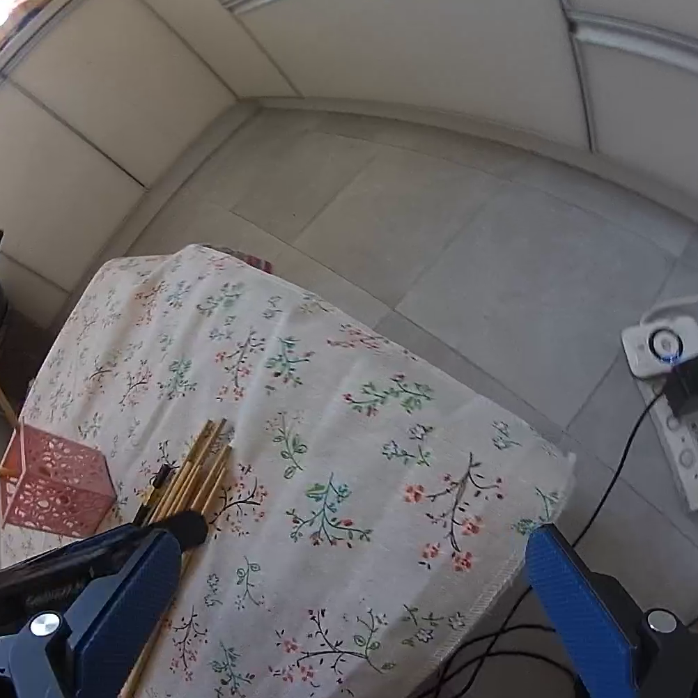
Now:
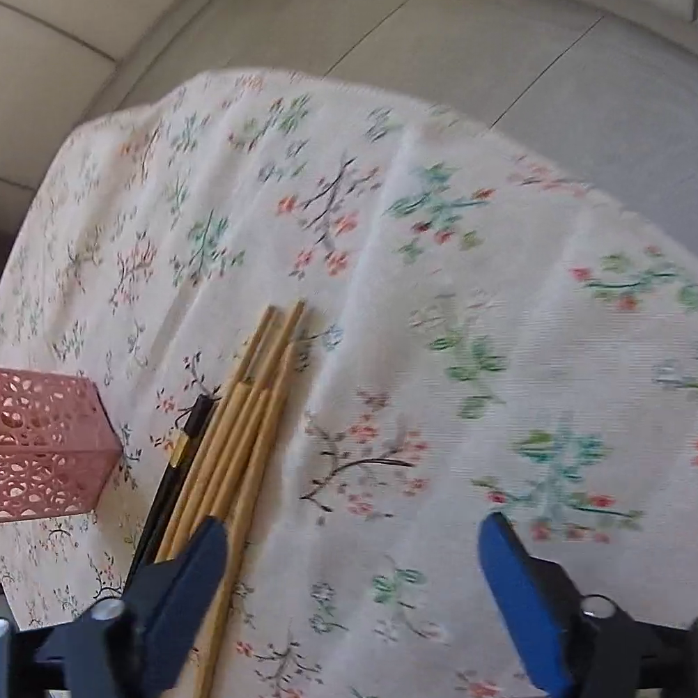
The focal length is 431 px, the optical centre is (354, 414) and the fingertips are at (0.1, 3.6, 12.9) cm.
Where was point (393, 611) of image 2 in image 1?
[244, 589]
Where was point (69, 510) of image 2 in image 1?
[75, 533]
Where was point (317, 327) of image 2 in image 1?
[224, 429]
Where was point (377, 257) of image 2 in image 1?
[255, 391]
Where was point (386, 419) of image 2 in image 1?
[249, 479]
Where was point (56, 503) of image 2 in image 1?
[67, 525]
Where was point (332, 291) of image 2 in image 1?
[234, 409]
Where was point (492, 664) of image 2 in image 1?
[294, 626]
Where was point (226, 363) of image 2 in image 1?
[180, 447]
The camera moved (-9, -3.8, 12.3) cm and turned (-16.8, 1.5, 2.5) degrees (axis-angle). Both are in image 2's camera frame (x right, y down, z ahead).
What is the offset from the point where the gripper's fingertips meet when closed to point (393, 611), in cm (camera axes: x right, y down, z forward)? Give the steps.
Same point in image 1: (244, 589)
Lens distortion: large, but it has little effect on this depth
Without the rotation = (244, 589) rotated by (16.8, -1.5, -2.5) degrees = (245, 459)
Shift in y = 459 − 611 = -152 px
Pixels from centre = 459 − 414 = 45 px
Depth = (focal length × move down − pixels from centre × move ahead) ÷ shift = (431 × (-3.8) − 45 × 12.3) ÷ (-152) = (-1637.8 − 553.5) ÷ (-152) = -2191.3 ÷ (-152) = 14.4 cm
Right of the camera ≈ 1.4 cm
Down from the camera ≈ 7.1 cm
Offset = (right, down, depth) − fingertips = (1.4, 7.1, 14.4) − (0.1, 3.6, 12.9) = (1.3, 3.5, 1.5) cm
If I closed now, would that point be between the fingertips? no
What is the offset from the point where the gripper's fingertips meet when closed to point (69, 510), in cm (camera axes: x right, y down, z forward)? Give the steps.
Same point in image 1: (75, 533)
Lens distortion: too large to triangulate
Estimated depth ≈ 23.3 cm
Right of the camera ≈ -18.8 cm
Down from the camera ≈ 6.3 cm
Offset = (right, down, depth) − fingertips = (-18.8, 6.3, 23.3) − (0.1, 3.6, 12.9) = (-18.9, 2.7, 10.4) cm
If I closed now, would that point be between the fingertips? no
